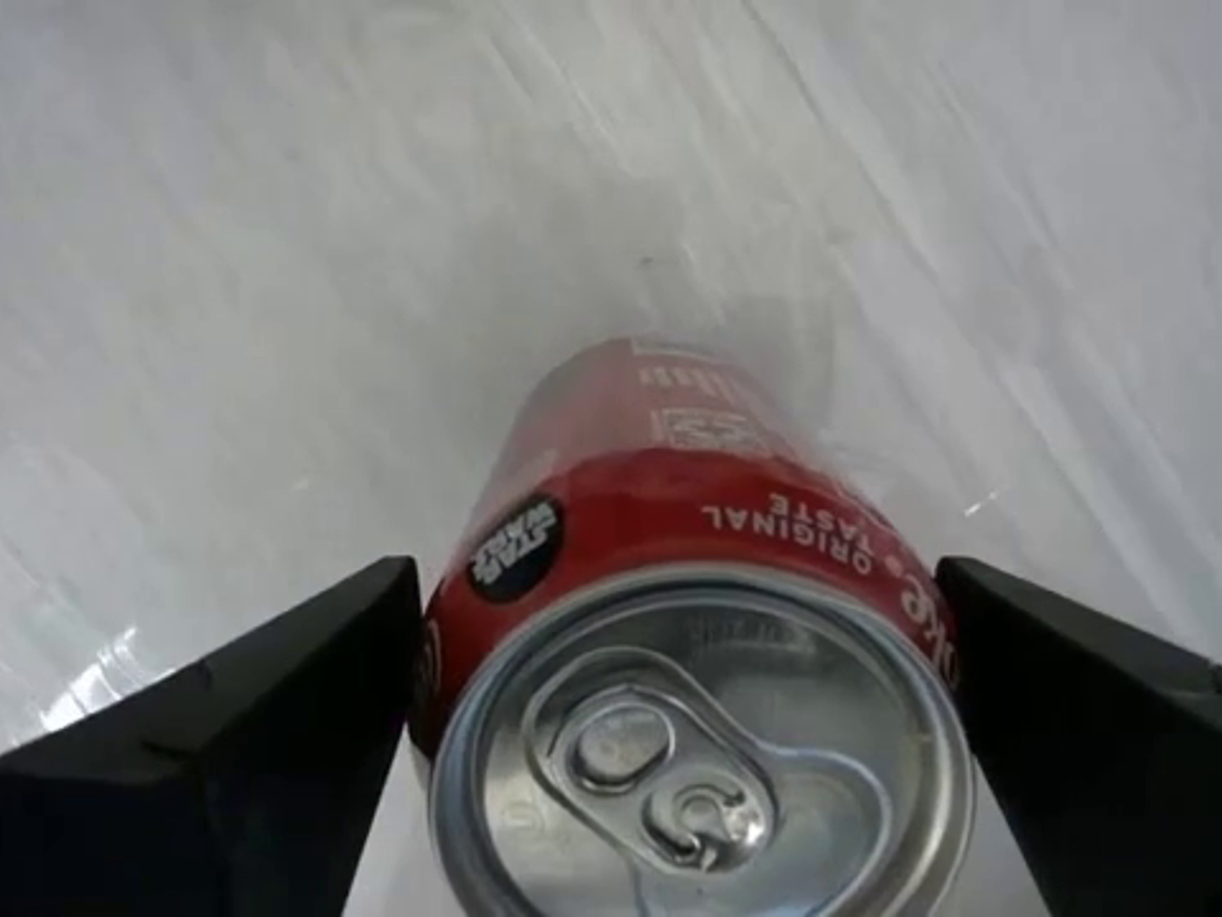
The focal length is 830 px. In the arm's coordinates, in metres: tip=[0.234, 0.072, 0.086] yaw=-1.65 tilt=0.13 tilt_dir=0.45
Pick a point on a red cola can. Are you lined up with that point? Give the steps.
Red cola can: at (683, 727)
Where the gripper would land: (694, 601)
Gap right in the picture ~ -0.002 m
Gap up in the picture ~ -0.003 m
Picture right, in the arm's axes = (cos(yaw), sin(yaw)) = (cos(-1.65), sin(-1.65)) = (-0.079, -0.997)
Picture up, in the arm's axes = (-sin(yaw), cos(yaw)) = (0.997, -0.079)
Move = gap right * picture right + gap up * picture up = -0.002 * (-0.079, -0.997) + (-0.003) * (0.997, -0.079) = (-0.003, 0.002) m
Target = tip + move = (0.234, 0.072) + (-0.003, 0.002) = (0.231, 0.074) m
Distance to move = sqrt((-0.003)**2 + 0.002**2) = 0.004 m
Lined up (within 0.02 m)? 0.004 < 0.02, so yes
